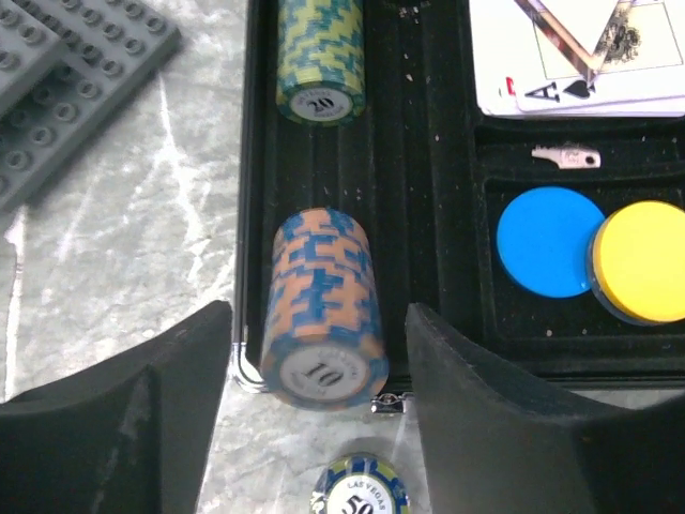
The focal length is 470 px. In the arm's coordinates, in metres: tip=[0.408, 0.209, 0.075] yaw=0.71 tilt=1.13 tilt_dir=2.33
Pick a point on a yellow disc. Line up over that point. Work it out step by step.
Yellow disc: pixel (652, 252)
Spot straight below the gripper: (316, 313)
Offset right in the picture ~ 0.131 m
Offset up in the picture ~ 0.028 m
Picture right, in the arm's axes = (cos(yaw), sin(yaw)) = (cos(0.71), sin(0.71)) = (0.758, 0.652)
Picture up, in the arm's axes = (-sin(yaw), cos(yaw)) = (-0.652, 0.758)
Move = offset right * picture right + offset up * picture up = 0.131 * (0.758, 0.652) + 0.028 * (-0.652, 0.758) = (0.081, 0.107) m
Target = tip + move = (0.408, 0.209) + (0.081, 0.107) = (0.489, 0.316) m
Distance to move = sqrt(0.081**2 + 0.107**2) = 0.134 m
Lined up to begin with (within 0.02 m)? 0.134 >= 0.02, so no
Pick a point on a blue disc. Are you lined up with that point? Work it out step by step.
Blue disc: pixel (551, 218)
Spot straight below the gripper: (316, 313)
Offset right in the picture ~ 0.095 m
Offset up in the picture ~ 0.046 m
Picture right, in the arm's axes = (cos(yaw), sin(yaw)) = (cos(0.71), sin(0.71)) = (0.758, 0.652)
Picture up, in the arm's axes = (-sin(yaw), cos(yaw)) = (-0.652, 0.758)
Move = offset right * picture right + offset up * picture up = 0.095 * (0.758, 0.652) + 0.046 * (-0.652, 0.758) = (0.042, 0.097) m
Target = tip + move = (0.408, 0.209) + (0.042, 0.097) = (0.450, 0.306) m
Distance to move = sqrt(0.042**2 + 0.097**2) = 0.106 m
Lined up (within 0.02 m)? 0.106 >= 0.02, so no
